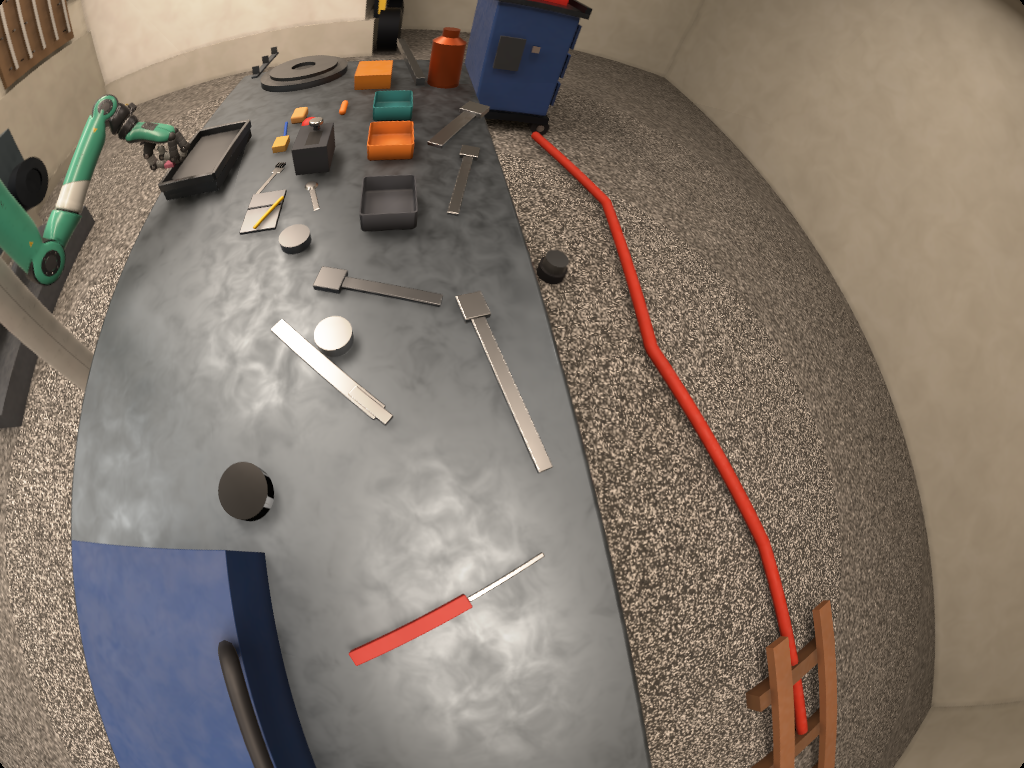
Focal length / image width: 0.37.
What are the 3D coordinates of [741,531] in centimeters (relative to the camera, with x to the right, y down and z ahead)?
(112.7, 72.4, 155.6)

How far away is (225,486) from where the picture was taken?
1.438 feet

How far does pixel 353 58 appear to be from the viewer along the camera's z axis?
2824 mm

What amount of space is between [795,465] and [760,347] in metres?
0.793

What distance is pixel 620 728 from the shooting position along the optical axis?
428 mm

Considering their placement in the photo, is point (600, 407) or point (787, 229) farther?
point (787, 229)

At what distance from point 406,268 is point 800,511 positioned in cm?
231.5

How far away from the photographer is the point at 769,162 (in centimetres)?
350.1

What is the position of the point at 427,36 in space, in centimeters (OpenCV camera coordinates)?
(-109.9, -452.0, 345.8)

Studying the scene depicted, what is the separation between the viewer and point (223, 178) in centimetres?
69.8

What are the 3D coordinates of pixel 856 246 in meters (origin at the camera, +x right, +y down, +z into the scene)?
(3.611, -1.441, 2.687)

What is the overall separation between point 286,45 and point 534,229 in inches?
146.22

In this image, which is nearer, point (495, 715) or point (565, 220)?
point (495, 715)

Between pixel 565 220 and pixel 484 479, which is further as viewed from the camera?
pixel 565 220

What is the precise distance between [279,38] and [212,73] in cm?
89.7

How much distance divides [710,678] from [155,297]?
7.657ft

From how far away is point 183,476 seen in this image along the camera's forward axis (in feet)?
1.455

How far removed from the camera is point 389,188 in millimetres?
772

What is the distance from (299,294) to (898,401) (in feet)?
15.143

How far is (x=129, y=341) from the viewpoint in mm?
492

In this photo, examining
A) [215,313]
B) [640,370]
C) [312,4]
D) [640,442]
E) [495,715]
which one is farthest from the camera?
[312,4]

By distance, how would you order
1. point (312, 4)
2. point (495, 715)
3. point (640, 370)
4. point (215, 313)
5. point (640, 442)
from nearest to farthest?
1. point (495, 715)
2. point (215, 313)
3. point (640, 442)
4. point (640, 370)
5. point (312, 4)

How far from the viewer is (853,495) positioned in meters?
1.851
